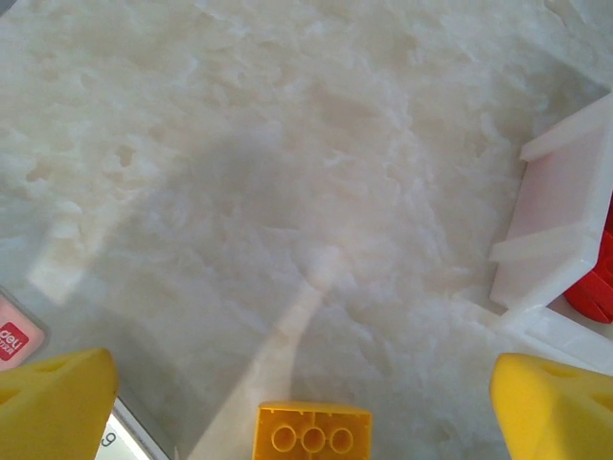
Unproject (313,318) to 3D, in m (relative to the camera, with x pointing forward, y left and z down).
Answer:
(0.236, -0.008, 0.053)

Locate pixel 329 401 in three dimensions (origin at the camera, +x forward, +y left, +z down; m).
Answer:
(0.227, -0.018, 0.102)

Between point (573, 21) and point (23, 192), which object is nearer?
point (23, 192)

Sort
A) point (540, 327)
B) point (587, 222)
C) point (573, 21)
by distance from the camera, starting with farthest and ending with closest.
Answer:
point (573, 21), point (540, 327), point (587, 222)

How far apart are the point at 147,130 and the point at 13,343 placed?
14.1 cm

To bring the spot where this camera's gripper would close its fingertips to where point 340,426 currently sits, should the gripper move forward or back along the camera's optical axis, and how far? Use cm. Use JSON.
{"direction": "forward", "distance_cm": 11.2}

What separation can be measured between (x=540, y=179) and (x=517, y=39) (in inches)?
5.70

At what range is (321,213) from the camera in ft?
0.83

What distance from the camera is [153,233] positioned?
0.741 feet

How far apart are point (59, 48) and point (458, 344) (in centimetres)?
32.4

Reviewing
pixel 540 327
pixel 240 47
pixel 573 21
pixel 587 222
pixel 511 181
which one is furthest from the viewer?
pixel 573 21

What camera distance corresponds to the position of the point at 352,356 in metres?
0.24

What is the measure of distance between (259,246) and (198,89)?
11.4 cm

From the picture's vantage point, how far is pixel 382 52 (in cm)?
29.2

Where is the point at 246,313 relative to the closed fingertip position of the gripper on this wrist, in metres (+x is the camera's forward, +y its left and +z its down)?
(0.134, 0.033, 0.014)

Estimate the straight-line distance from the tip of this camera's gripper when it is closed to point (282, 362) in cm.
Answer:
14.0

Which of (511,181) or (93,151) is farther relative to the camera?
(511,181)

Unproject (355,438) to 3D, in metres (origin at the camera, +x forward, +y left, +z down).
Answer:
(0.206, -0.031, 0.113)

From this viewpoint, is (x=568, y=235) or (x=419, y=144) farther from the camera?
(x=419, y=144)

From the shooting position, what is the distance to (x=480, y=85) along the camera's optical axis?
30.7 centimetres

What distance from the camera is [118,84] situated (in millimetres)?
241

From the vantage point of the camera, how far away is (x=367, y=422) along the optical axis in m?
0.21

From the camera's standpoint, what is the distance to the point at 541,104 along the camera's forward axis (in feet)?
1.04

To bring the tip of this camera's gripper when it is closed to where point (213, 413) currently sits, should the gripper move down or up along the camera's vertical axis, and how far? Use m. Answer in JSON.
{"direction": "down", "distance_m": 0.068}

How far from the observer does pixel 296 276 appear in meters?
0.24

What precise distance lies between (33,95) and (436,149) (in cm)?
27.2
